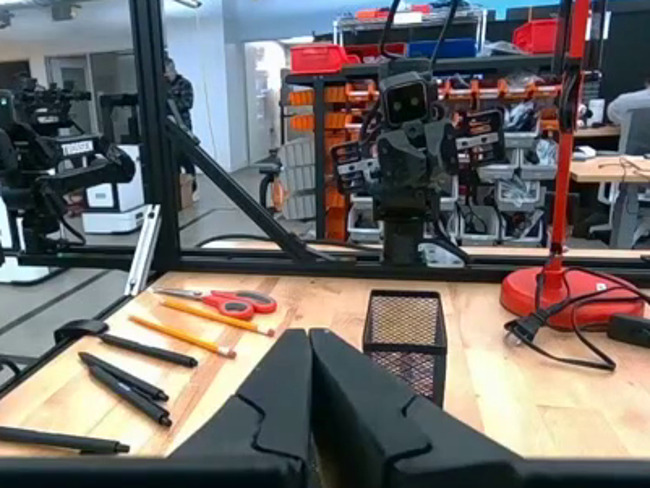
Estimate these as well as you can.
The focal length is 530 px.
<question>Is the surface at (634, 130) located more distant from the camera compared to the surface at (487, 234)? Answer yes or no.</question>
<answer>yes</answer>
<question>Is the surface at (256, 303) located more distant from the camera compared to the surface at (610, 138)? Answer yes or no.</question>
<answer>no</answer>
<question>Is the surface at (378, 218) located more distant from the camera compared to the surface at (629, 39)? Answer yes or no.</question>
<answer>no</answer>
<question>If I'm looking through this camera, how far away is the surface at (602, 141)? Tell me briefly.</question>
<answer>About 3.26 m.</answer>
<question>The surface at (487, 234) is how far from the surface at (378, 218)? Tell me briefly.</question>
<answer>Somewhere around 1.67 m.</answer>
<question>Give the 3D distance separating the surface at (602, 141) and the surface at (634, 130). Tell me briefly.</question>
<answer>~0.38 m</answer>
